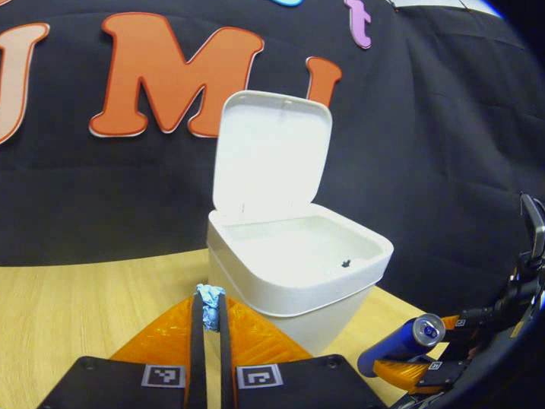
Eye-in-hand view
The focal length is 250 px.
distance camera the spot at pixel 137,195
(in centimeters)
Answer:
50.6 cm
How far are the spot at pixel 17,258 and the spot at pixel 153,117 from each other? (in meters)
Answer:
0.538 m
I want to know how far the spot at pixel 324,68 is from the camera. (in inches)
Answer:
26.0 in
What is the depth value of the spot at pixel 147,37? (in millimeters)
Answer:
351 mm
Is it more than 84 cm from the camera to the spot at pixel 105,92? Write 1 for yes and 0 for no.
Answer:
0
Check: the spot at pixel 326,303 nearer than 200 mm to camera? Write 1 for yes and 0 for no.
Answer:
0
